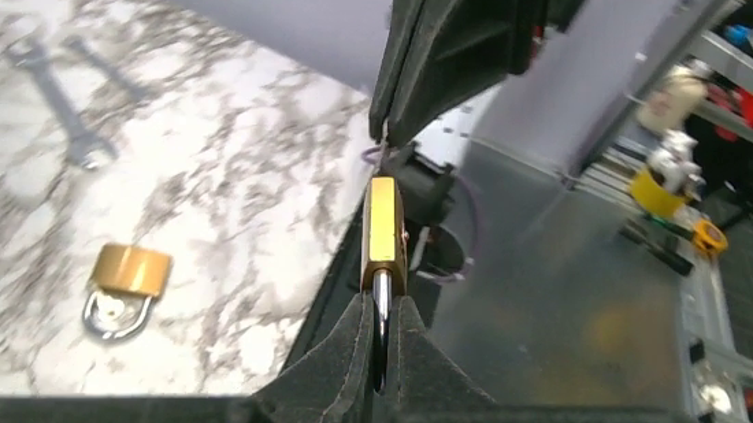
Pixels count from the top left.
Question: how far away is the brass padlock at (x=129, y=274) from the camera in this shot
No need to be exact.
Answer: Approximately 53 cm.

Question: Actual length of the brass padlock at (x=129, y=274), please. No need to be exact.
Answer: About 10 cm.

